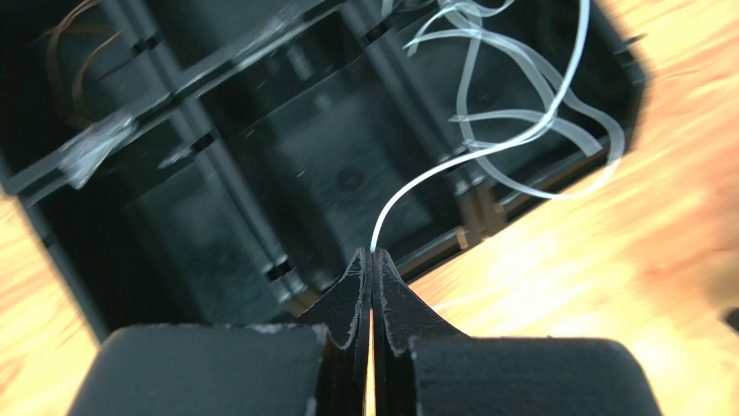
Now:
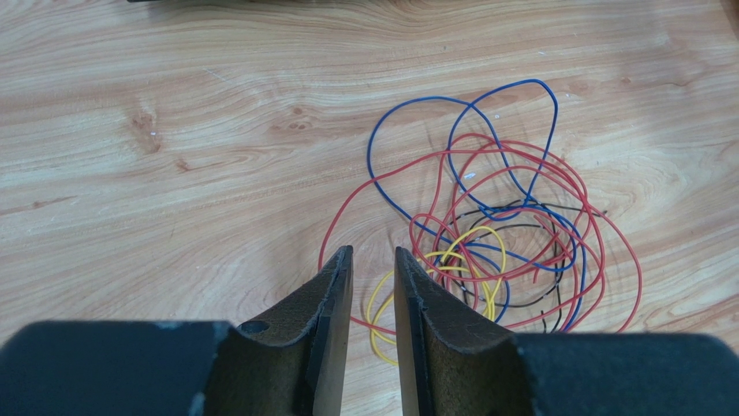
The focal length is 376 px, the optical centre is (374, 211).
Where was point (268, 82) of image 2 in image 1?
hidden
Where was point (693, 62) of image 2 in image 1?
out of view
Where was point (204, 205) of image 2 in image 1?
out of view
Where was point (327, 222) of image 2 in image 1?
out of view
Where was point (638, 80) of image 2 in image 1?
[674, 261]
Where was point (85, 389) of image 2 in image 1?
on the gripper
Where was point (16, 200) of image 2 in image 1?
out of view
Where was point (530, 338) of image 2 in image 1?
on the gripper
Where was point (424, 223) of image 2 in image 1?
out of view
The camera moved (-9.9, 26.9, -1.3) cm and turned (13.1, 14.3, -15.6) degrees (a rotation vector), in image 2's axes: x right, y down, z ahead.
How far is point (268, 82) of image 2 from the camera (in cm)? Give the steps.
In image 1: hidden, so can't triangulate
Estimated depth ~ 24.6 cm
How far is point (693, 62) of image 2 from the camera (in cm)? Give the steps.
In image 1: out of view, so can't triangulate
Estimated depth ~ 33.8 cm
